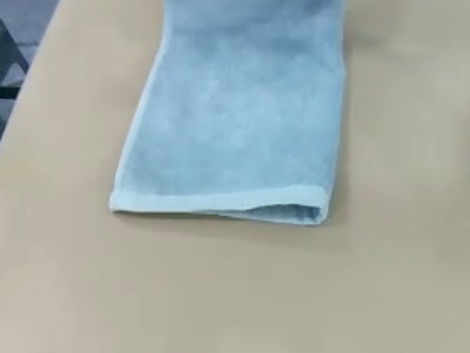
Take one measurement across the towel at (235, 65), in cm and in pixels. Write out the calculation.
True size ≈ 17.7 cm
Edge pixels: (156, 60), (343, 74)
Apparent size = √((343 - 156)² + (74 - 60)²) = 188 px
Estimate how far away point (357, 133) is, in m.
0.52
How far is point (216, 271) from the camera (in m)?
0.44
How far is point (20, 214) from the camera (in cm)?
45.4
